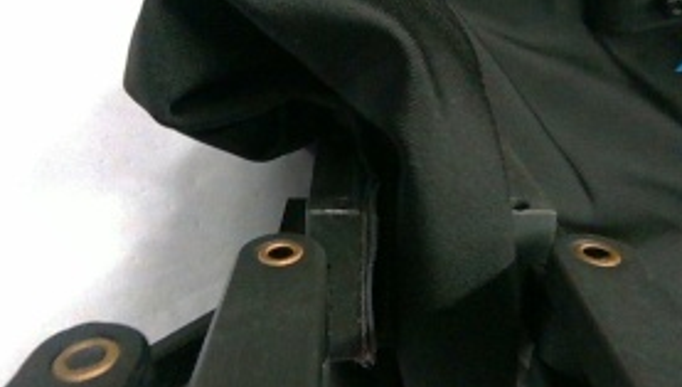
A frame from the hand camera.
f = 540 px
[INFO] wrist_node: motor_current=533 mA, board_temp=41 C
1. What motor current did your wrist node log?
533 mA
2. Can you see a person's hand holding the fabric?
No, there is no hand in view.
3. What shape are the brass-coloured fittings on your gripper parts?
round rings
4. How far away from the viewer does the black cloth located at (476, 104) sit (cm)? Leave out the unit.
7.7
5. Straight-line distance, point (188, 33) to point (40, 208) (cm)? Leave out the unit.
7.3
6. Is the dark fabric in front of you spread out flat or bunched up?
bunched up and folded
